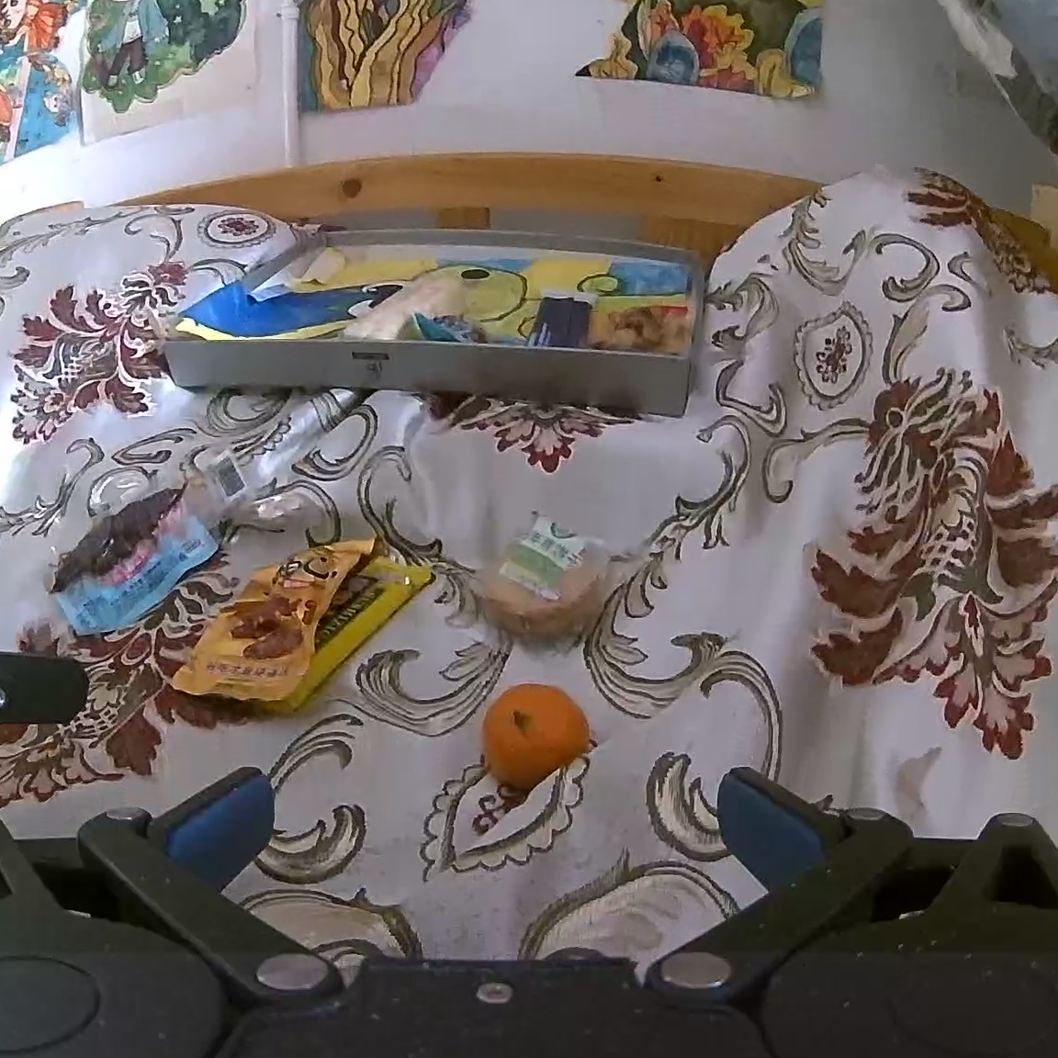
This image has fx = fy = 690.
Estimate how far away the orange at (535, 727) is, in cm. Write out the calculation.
Physical span ≈ 3.6 cm
Edge pixels: (484, 763), (574, 701)
Span in the image = √((574 - 484)² + (763 - 701)²) = 109 px
Distance = focal length · physical span / span in the image = 690 · 3.6 / 109 = 22.8 cm
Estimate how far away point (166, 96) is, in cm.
55.9
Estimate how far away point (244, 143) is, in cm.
59.2
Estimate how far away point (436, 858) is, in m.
0.203
